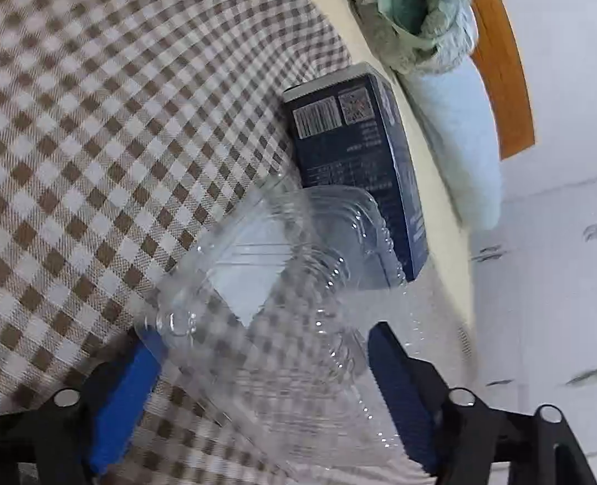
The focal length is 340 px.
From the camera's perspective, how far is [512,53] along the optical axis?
1.25m

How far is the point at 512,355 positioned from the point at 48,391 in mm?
1971

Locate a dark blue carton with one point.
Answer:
(355, 158)

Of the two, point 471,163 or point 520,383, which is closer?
point 471,163

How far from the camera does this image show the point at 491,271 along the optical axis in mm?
1912

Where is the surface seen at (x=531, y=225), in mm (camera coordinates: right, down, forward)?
(1549, -115, 1906)

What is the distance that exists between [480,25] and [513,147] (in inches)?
29.80

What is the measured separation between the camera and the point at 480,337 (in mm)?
1703

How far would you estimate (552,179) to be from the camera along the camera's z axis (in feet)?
5.97

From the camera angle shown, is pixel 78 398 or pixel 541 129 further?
pixel 541 129

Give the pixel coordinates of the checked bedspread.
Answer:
[18, 146]

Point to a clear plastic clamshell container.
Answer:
(289, 290)

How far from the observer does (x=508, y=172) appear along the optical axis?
1.87 metres

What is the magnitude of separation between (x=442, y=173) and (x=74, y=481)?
1.22m

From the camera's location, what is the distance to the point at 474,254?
2.06 metres

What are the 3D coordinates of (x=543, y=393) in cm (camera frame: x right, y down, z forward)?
(124.3, 73.3, 127.8)

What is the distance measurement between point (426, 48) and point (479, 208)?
0.75 metres

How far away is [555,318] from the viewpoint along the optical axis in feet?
4.81

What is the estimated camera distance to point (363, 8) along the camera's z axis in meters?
0.61

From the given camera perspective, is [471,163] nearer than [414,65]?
No
